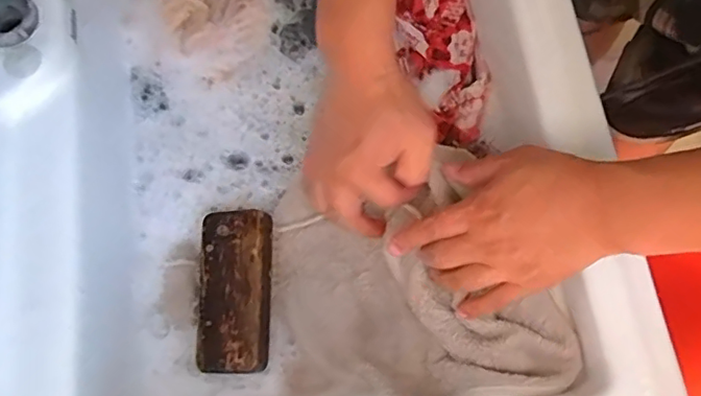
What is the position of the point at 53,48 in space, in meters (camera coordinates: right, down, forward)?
(-0.240, -0.121, 0.489)

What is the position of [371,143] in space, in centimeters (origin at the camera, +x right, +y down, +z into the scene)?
(1.6, -3.9, 42.6)

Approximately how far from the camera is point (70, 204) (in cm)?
48.8

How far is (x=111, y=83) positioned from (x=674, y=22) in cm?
56.1

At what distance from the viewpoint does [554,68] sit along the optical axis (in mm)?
481

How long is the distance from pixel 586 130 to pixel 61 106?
428 millimetres

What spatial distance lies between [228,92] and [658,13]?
1.455 feet

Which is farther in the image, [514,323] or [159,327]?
[159,327]

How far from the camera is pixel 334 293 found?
52.7 cm

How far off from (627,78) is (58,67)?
0.608m

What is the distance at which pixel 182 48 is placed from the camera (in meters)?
0.597

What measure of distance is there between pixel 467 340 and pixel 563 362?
7.3 centimetres

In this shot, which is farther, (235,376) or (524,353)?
(235,376)

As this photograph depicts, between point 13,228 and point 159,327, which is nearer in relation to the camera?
point 13,228

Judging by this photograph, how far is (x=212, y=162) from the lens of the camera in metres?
0.568

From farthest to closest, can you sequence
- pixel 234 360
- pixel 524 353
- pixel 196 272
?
pixel 196 272 → pixel 234 360 → pixel 524 353

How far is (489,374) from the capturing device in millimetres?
436

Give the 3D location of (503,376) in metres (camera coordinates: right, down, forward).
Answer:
(0.116, 0.135, 0.434)

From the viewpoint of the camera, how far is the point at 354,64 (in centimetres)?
41.3

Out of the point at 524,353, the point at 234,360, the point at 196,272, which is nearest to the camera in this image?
the point at 524,353

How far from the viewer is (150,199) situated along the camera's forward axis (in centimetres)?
56.7

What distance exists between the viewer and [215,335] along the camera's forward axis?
0.503 metres

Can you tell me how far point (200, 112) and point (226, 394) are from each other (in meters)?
0.270
